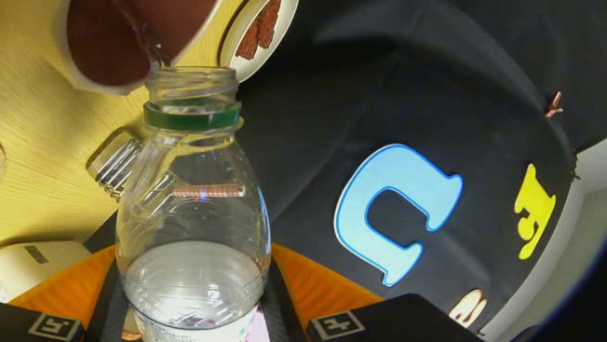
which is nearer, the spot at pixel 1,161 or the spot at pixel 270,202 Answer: The spot at pixel 1,161, by the look of it.
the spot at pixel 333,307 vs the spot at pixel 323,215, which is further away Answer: It would be the spot at pixel 323,215.
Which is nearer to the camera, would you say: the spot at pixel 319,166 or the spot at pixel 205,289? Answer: I'd say the spot at pixel 205,289.
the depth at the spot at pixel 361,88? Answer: The depth is 28.8 inches.
